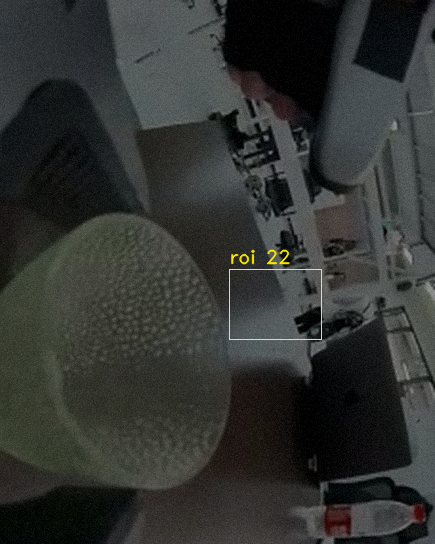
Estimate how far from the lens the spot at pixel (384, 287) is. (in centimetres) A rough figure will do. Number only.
166
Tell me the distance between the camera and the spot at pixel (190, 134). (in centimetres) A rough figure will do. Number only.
39
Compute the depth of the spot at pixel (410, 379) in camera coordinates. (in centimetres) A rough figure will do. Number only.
390
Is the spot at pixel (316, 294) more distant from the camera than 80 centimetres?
Yes.
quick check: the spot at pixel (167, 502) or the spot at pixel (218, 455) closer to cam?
spot at pixel (167, 502)
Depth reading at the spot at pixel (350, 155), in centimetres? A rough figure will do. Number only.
11
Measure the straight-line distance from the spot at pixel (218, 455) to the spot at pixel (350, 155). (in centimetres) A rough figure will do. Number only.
26
